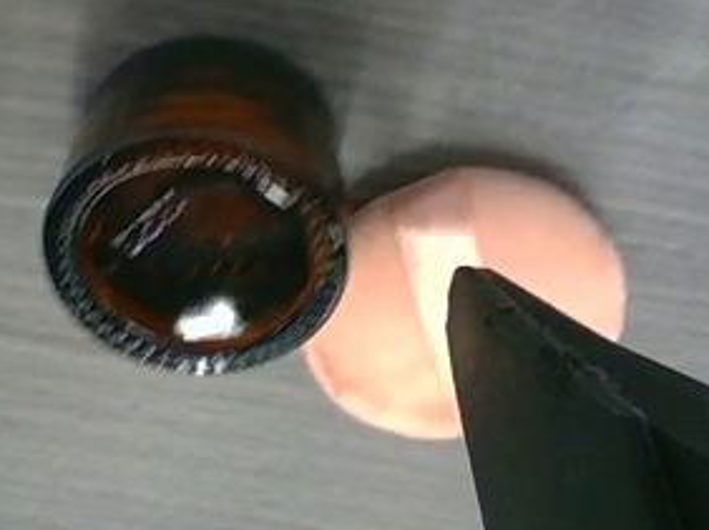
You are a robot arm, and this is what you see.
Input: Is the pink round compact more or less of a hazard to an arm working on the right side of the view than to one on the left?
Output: more
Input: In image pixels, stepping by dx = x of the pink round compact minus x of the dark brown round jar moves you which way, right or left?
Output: right
